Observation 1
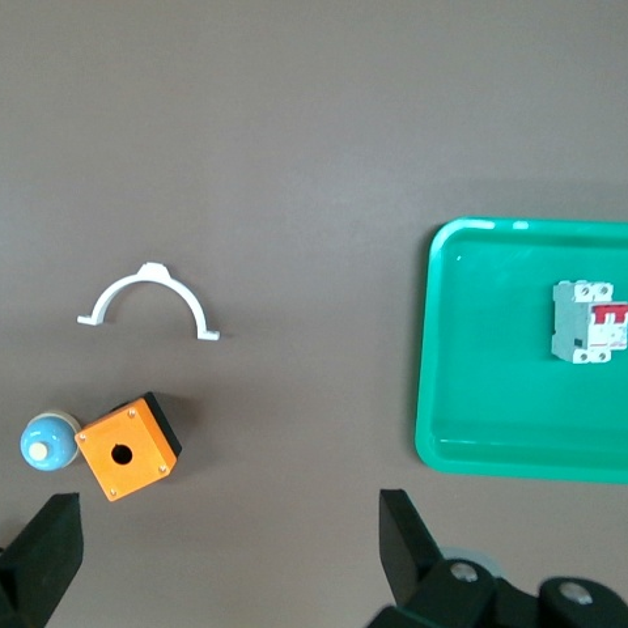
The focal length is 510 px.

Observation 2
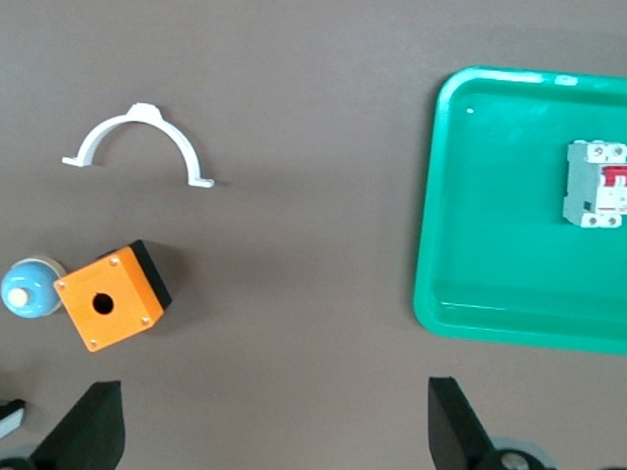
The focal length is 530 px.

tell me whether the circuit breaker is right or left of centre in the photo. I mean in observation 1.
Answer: Right.
